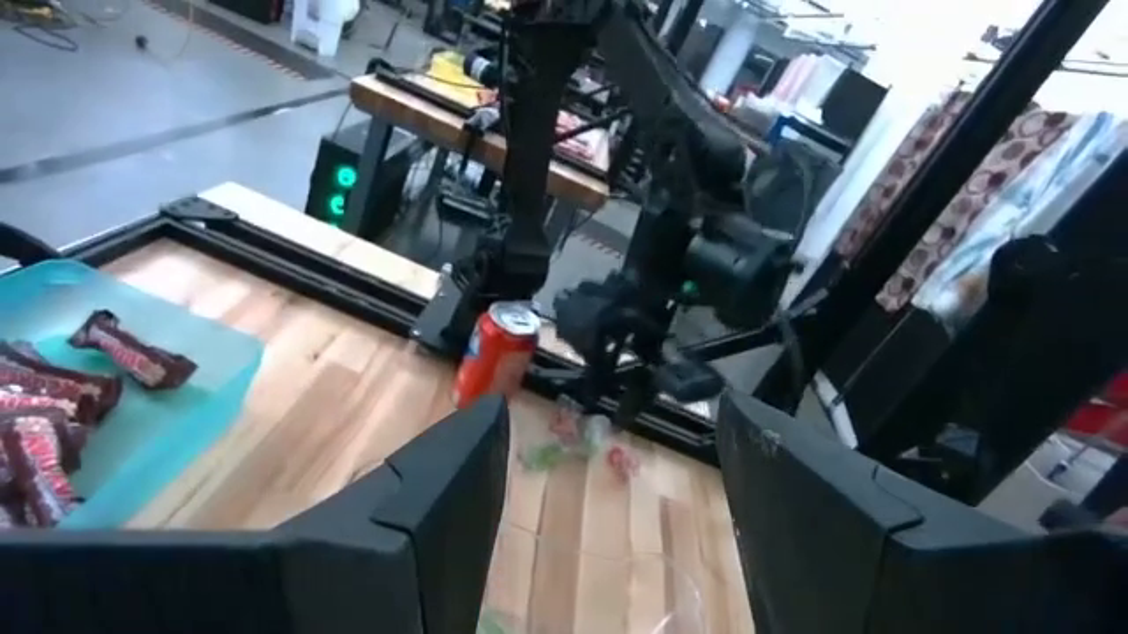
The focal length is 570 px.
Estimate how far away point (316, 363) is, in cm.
59.0
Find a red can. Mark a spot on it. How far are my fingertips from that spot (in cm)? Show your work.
Where the fingertips would meet: pixel (620, 421), depth ≈ 11.0 cm
Red can: pixel (506, 328), depth ≈ 56.3 cm
Forward = object depth - fingertip depth = 56.3 - 11.0 = 45.3 cm
Right of the fingertips ≈ -7.0 cm
Down from the fingertips ≈ -1.2 cm
Total distance = √(forward² + right² + down²) = √(45.3² + (-7.0)² + (-1.2)²) = 45.9 cm
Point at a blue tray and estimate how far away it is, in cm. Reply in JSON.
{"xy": [170, 434], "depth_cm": 39.3}
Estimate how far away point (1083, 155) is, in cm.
232.7
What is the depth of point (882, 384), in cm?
291.8
